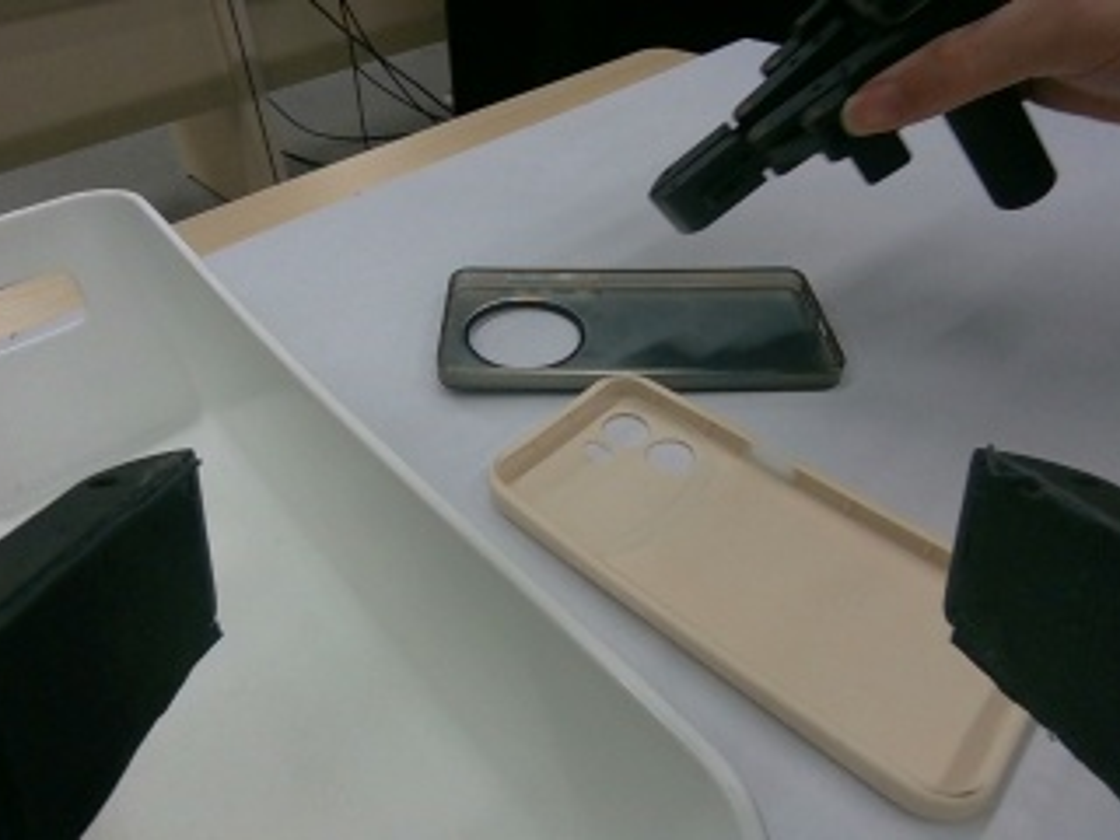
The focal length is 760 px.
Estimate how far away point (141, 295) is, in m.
0.27
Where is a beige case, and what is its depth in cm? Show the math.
Pixel: (782, 579)
Edges: (567, 413), (1016, 747)
Size in the image = √((1016 - 567)² + (747 - 413)²) = 560 px
Physical size ≈ 17.0 cm
Depth = focal length · physical size / size in the image = 760 · 17.0 / 560 = 23.1 cm
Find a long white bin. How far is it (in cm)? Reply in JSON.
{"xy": [400, 708], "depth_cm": 21.0}
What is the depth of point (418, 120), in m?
2.13
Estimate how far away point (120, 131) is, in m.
1.51
